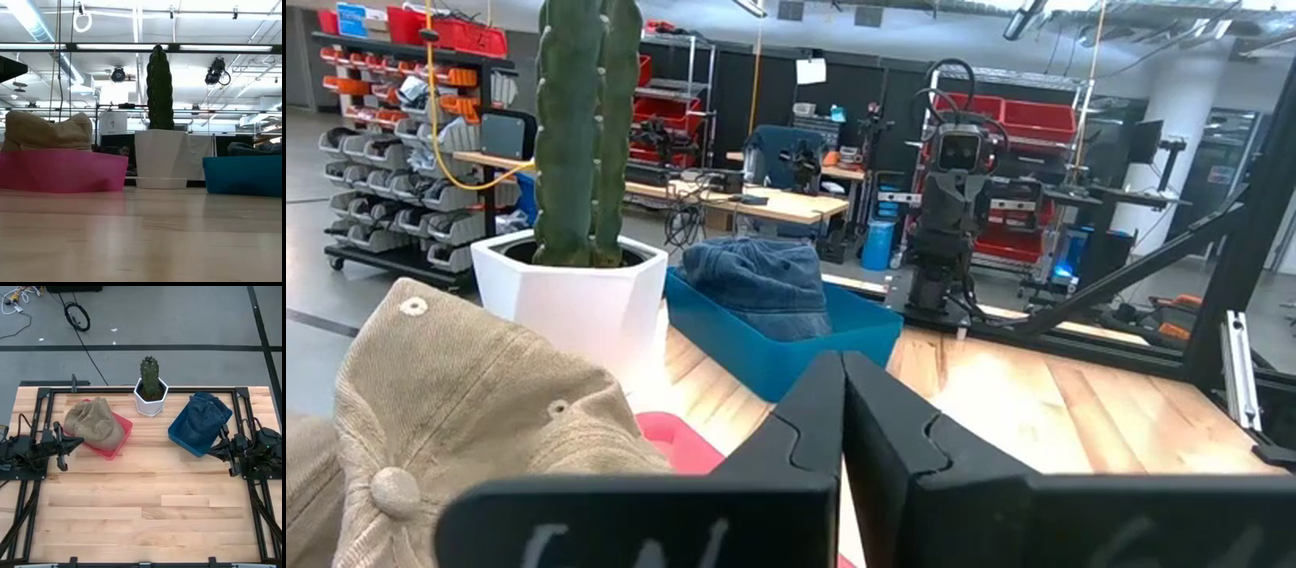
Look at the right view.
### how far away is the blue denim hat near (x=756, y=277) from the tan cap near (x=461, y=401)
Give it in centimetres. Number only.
39.4

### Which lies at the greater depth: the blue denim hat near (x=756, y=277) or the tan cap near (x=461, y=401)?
blue denim hat

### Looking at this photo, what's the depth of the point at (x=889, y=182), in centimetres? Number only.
475.6

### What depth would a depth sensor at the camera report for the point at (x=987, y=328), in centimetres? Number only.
73.6

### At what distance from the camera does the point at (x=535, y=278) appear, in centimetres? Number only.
34.8

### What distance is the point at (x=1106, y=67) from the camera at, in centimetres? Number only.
422.2

